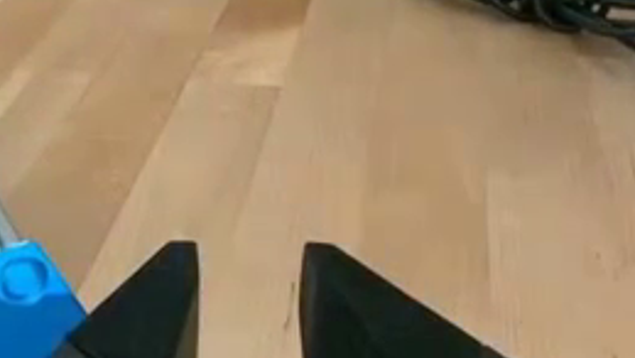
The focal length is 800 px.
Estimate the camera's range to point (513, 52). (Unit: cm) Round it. 43 centimeters
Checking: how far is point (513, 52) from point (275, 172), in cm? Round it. 16 centimeters
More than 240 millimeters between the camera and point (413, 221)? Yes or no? yes
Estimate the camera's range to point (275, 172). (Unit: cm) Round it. 35 centimeters
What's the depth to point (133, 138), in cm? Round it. 36 centimeters
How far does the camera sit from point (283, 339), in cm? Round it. 27 centimeters
